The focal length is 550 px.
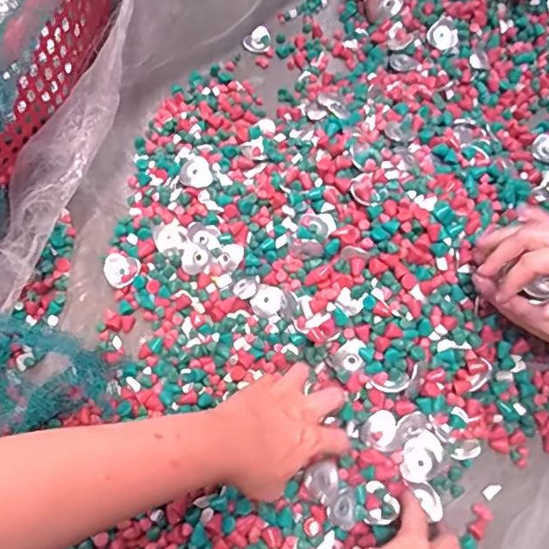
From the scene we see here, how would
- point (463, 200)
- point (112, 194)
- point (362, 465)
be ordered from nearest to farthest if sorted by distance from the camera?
point (362, 465)
point (463, 200)
point (112, 194)

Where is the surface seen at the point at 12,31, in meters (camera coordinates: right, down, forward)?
(-0.222, -0.206, 0.466)

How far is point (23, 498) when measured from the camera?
288 mm

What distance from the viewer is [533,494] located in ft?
1.67

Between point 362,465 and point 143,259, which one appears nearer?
point 362,465

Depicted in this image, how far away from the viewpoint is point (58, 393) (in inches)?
20.20

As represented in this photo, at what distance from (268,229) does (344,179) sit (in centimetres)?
9.3

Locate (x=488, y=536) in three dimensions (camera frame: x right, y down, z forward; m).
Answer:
(0.194, 0.237, 0.498)

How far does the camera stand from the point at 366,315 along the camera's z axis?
52.1cm

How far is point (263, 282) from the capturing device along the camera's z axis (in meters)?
0.57

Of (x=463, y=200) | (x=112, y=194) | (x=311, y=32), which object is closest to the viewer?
(x=463, y=200)

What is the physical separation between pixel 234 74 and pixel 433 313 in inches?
15.21

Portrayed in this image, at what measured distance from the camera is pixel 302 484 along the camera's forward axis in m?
0.47

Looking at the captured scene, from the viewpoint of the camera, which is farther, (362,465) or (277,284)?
(277,284)

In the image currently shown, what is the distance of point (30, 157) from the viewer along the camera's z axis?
53.9cm

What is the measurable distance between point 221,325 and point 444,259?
0.23 metres

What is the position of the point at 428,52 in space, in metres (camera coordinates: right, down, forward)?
(0.188, -0.272, 0.672)

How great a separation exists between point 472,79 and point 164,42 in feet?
1.19

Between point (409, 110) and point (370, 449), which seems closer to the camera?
point (370, 449)

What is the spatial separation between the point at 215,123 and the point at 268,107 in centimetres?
7.2

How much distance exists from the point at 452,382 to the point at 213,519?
247mm

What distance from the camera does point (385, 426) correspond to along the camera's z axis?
0.51 metres

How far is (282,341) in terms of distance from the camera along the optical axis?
54.6 centimetres
